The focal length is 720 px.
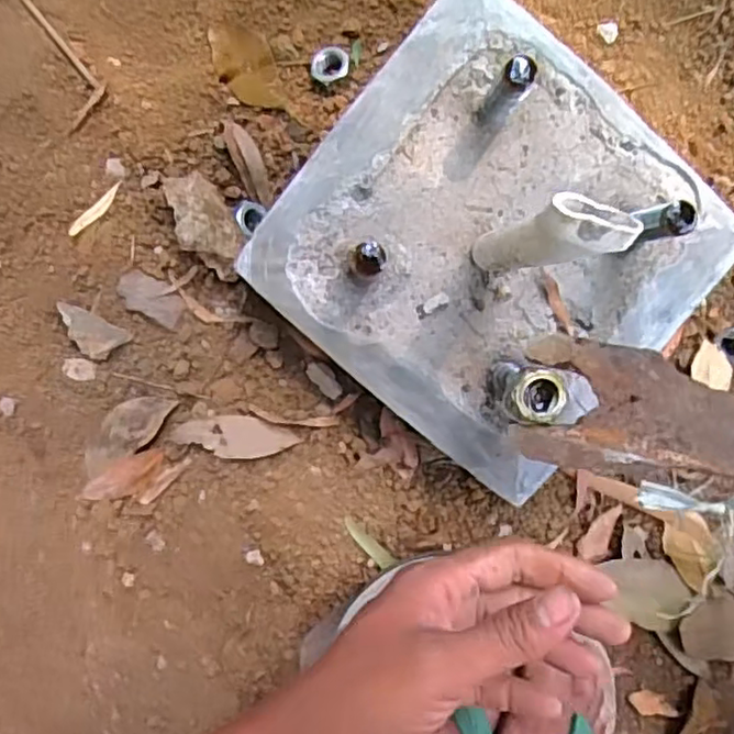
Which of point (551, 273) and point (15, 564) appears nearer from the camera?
point (551, 273)

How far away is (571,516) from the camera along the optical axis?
44.5cm

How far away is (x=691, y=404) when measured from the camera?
11.84 inches

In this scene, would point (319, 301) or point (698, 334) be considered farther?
point (698, 334)

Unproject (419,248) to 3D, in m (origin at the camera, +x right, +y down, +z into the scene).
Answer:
(0.027, -0.062, 0.375)

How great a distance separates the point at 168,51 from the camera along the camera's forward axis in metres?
0.47

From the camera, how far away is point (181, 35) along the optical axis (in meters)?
0.46

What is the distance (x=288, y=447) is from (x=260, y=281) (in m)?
0.11

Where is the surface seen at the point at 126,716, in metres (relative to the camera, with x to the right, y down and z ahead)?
(-0.149, 0.217, 0.446)

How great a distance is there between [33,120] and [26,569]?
0.931ft

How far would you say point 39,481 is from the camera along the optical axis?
1.467ft

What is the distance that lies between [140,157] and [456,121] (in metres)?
0.21

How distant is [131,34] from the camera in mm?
466

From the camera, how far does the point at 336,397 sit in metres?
0.44

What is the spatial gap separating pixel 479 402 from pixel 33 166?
1.041ft

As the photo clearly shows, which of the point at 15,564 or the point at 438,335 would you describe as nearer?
the point at 438,335

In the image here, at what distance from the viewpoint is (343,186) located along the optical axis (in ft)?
1.21

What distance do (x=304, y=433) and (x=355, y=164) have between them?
161 mm

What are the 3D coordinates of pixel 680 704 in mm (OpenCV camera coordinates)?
(204, 220, 469)

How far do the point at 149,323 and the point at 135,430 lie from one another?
0.07 m

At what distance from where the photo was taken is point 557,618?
0.928 ft
